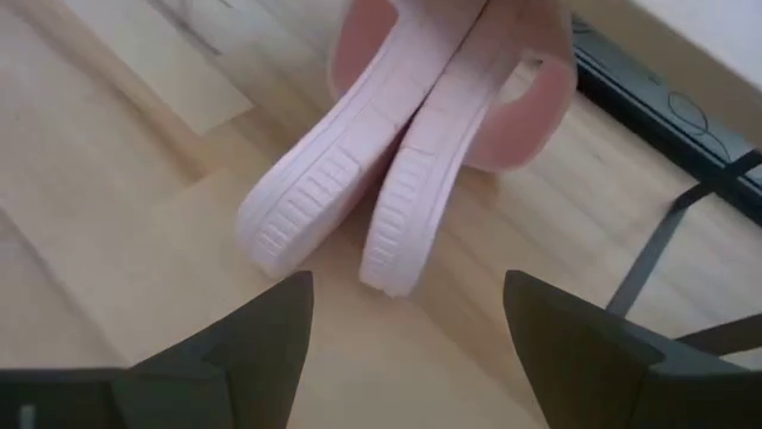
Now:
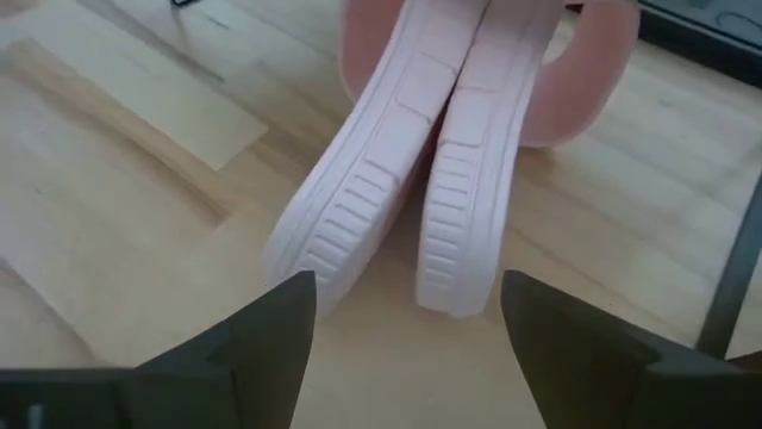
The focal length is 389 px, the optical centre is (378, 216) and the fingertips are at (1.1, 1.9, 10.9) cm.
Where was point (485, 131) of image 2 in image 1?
[439, 144]
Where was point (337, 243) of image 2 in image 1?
[303, 209]
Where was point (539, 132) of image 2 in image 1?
[487, 158]
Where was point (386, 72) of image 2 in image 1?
[368, 79]
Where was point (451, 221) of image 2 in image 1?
[399, 210]
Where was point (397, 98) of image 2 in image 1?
[373, 103]
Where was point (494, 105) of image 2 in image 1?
[450, 125]
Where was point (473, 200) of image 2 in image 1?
[418, 196]
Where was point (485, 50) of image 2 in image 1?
[451, 80]
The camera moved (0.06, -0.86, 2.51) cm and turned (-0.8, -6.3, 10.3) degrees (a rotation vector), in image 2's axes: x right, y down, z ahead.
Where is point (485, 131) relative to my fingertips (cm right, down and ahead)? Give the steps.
Same point in image 1: (439, 144)
Lens distortion: small
With the camera's turn undone = (439, 144) rotated by (0.8, 6.3, -10.3) degrees = (469, 123)
Shift in x = 469 - 485 = -16 px
Pixels from centre = 469 - 378 = 91 px
Depth = (focal length × move right - pixels from centre × move ahead) / shift = (389 × 0.06 - 91 × 2.51) / (-16) = (23.34 - 228.41) / (-16) = -205.07 / (-16) = 12.8 cm
Right of the camera = (x - centre x) × depth / focal length = (485 - 378) × 12.8 / 389 = 3.5 cm
Down from the camera = (y - centre y) × depth / focal length = (131 - 216) × 12.8 / 389 = -2.8 cm
Offset = (right, down, depth) - fingertips = (3.5, -2.8, 12.8) - (1.1, 1.9, 10.9) = (2.4, -4.7, 1.9) cm
Would closing now pinch that exact spot? no
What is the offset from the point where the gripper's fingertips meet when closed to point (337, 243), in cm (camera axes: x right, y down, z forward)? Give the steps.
Same point in image 1: (303, 209)
Lens distortion: small
With the camera's turn undone = (303, 209) rotated by (0.8, 6.3, -10.3) degrees = (346, 213)
Shift in y = 213 - 243 = -30 px
Pixels from centre = 213 - 216 = -3 px
Depth = (focal length × move down - pixels from centre × move ahead) / shift = (389 × (-0.86) - (-3) × 2.51) / (-30) = (-334.54 - (-7.53)) / (-30) = -327.01 / (-30) = 10.9 cm
Right of the camera = (x - centre x) × depth / focal length = (337 - 378) × 10.9 / 389 = -1.1 cm
Down from the camera = (y - centre y) × depth / focal length = (243 - 216) × 10.9 / 389 = 0.8 cm
Offset = (right, down, depth) - fingertips = (-1.1, 0.8, 10.9) - (1.1, 1.9, 10.9) = (-2.2, -1.1, 0.0) cm
Would closing now pinch that exact spot? maybe
